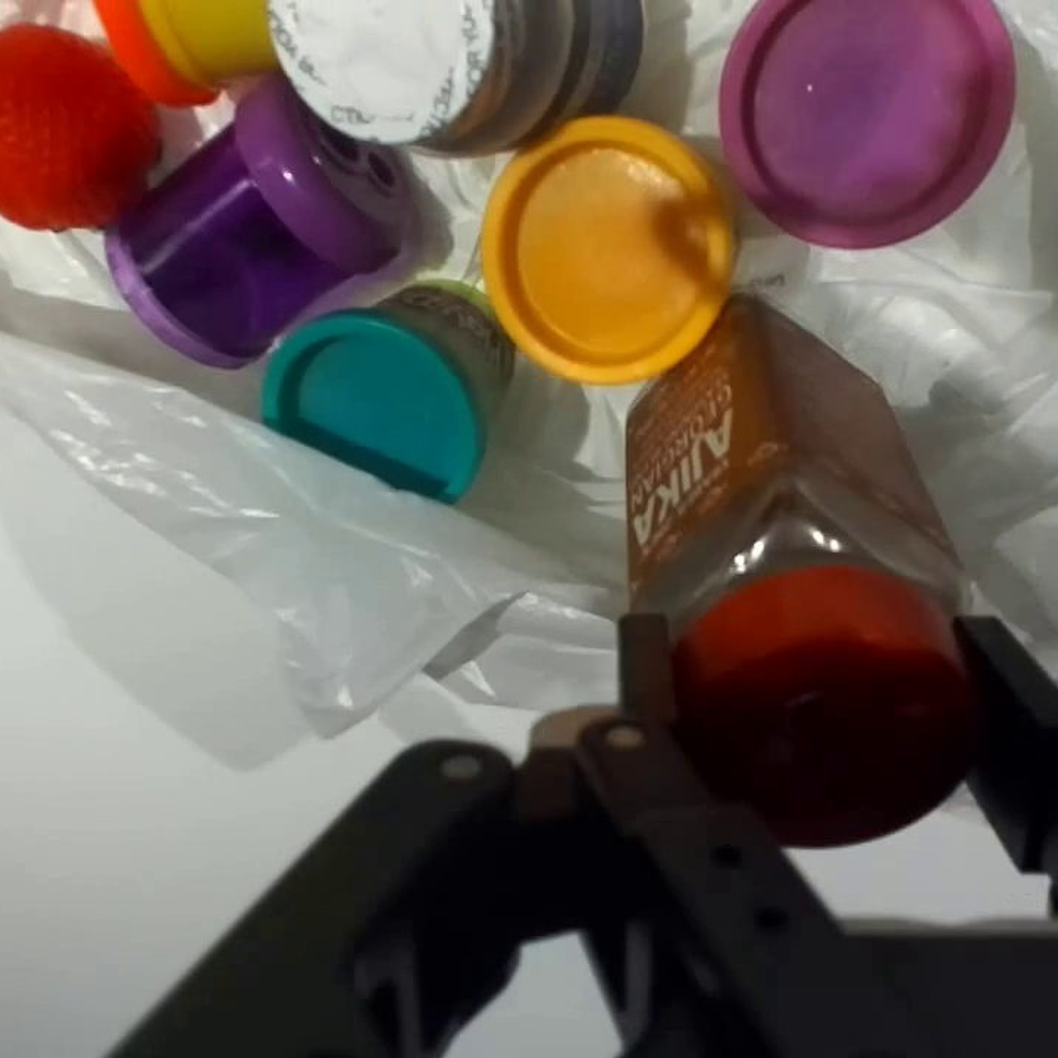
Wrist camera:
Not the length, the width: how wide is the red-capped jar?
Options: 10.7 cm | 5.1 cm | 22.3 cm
5.1 cm

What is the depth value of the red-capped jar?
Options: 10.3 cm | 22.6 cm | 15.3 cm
15.3 cm

